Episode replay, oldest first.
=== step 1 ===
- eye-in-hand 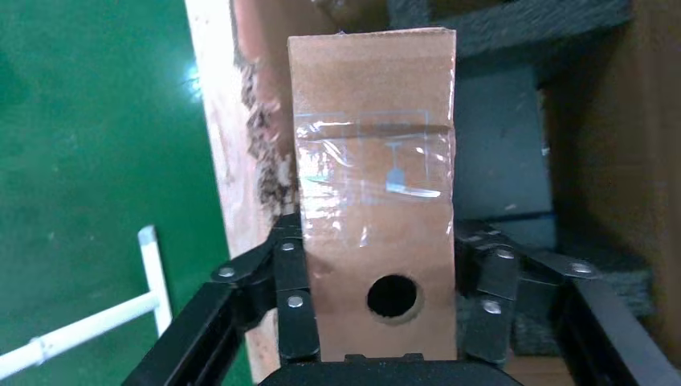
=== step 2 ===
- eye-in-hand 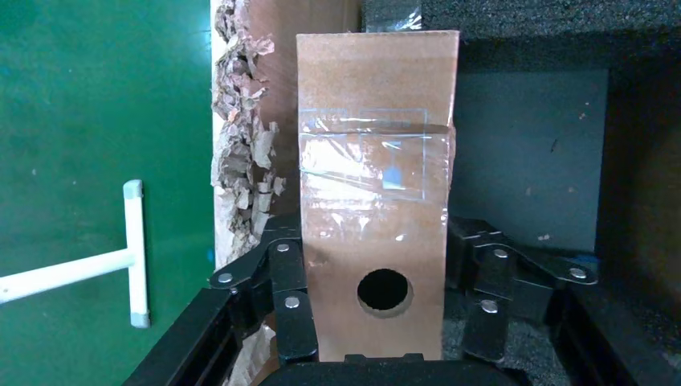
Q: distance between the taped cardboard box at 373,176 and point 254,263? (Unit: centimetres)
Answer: 5.0 centimeters
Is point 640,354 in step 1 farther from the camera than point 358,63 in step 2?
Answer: no
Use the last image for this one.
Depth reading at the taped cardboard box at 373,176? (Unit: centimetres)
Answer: 11.9 centimeters
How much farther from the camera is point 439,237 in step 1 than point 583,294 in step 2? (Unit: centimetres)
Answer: 2.4 centimeters
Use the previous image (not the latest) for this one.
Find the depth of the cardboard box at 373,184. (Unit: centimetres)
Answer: 11.8 centimeters
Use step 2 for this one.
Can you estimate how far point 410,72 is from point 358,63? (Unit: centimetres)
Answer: 1.7 centimeters
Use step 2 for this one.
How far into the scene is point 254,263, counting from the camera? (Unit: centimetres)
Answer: 11.4 centimeters
